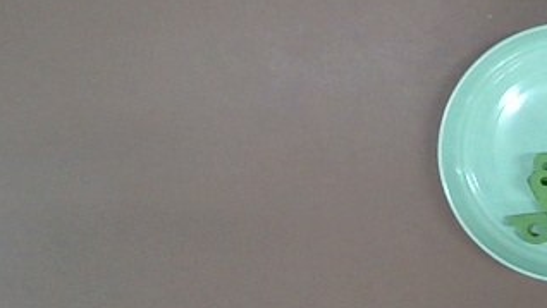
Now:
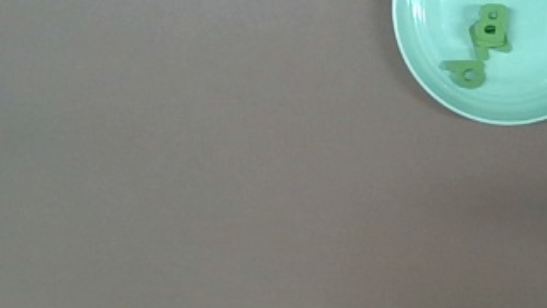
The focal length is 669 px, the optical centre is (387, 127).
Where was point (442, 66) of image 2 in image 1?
[505, 221]
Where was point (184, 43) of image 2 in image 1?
[246, 213]
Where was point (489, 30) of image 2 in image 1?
[546, 181]
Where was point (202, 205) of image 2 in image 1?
out of view
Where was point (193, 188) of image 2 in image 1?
out of view
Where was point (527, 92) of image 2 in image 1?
out of view
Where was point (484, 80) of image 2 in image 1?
out of view
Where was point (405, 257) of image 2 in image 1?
out of view
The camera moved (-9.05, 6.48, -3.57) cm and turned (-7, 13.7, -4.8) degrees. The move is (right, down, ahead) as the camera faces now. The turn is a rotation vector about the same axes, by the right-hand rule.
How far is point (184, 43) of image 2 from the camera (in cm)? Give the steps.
Same point in image 1: (246, 213)
Lens distortion: small
With the camera's turn undone = (246, 213) rotated by (7, -13.7, 4.8) degrees = (64, 114)
Shift in x = 64 - 184 = -120 px
Pixels from centre = 64 - 387 = -323 px
Depth = (focal length · move right - pixels from centre · move ahead) / shift = (669 · (-9.05) - (-323) · (-3.57)) / (-120) = (-6054.45 - 1153.11) / (-120) = -7207.56 / (-120) = 60.1 cm
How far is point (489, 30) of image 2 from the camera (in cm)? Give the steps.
Same point in image 1: (546, 181)
Lens distortion: small
With the camera's turn undone = (546, 181) rotated by (7, -13.7, 4.8) degrees = (381, 105)
Shift in x = 381 - 489 = -108 px
Pixels from centre = 381 - 387 = -6 px
Depth = (focal length · move right - pixels from centre · move ahead) / shift = (669 · (-9.05) - (-6) · (-3.57)) / (-108) = (-6054.45 - 21.42) / (-108) = -6075.87 / (-108) = 56.3 cm
